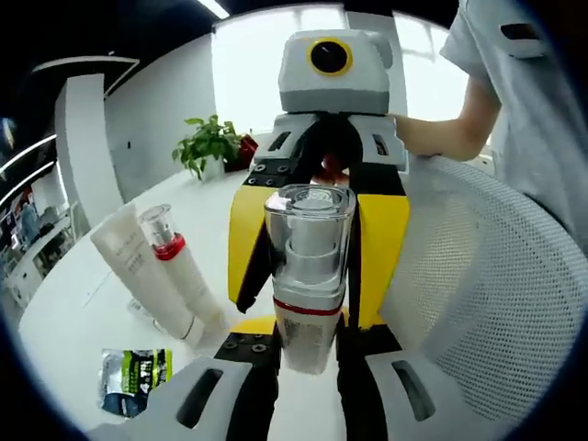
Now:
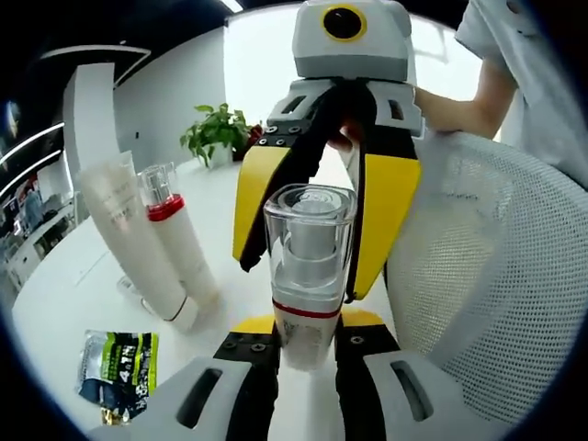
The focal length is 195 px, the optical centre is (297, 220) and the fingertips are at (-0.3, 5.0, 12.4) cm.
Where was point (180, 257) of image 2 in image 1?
[185, 286]
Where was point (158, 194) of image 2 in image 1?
[162, 237]
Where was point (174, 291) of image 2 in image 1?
[183, 316]
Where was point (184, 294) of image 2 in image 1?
[191, 316]
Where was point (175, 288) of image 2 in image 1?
[183, 313]
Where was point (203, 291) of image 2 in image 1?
[206, 310]
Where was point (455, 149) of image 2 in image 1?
[436, 173]
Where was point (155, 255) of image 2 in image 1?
[166, 290]
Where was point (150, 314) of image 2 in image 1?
[162, 333]
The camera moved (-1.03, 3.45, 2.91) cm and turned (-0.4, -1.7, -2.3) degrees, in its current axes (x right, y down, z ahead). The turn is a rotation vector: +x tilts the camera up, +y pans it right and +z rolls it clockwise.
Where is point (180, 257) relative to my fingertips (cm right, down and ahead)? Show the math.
In image 1: (185, 286)
Lens distortion: too large to triangulate
Estimated depth ≈ 16.6 cm
Right of the camera ≈ -11.7 cm
Down from the camera ≈ 3.7 cm
Offset = (right, down, depth) - fingertips = (-11.7, 3.7, 16.6) - (-0.3, 5.0, 12.4) = (-11.4, -1.3, 4.2) cm
Between the fingers? no
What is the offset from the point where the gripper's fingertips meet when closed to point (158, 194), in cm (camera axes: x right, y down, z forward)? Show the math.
In image 1: (162, 237)
Lens distortion: too large to triangulate
Estimated depth ≈ 14.3 cm
Right of the camera ≈ -12.7 cm
Down from the camera ≈ -2.4 cm
Offset = (right, down, depth) - fingertips = (-12.7, -2.4, 14.3) - (-0.3, 5.0, 12.4) = (-12.4, -7.4, 1.9) cm
Between the fingers? no
